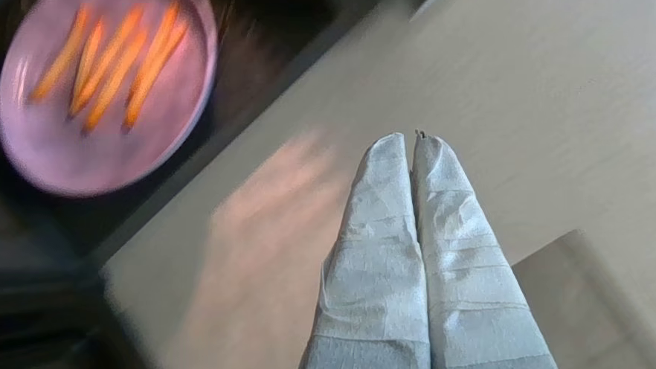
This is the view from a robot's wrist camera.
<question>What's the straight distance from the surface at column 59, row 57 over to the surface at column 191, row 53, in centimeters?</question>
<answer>12.8 cm</answer>
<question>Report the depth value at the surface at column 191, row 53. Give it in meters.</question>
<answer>0.409 m</answer>
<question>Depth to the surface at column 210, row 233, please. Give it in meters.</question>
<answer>0.445 m</answer>
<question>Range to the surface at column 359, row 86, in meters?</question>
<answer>0.421 m</answer>
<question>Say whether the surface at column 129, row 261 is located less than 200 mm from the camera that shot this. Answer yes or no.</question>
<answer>No</answer>
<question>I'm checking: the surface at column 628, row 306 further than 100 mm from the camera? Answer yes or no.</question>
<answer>Yes</answer>
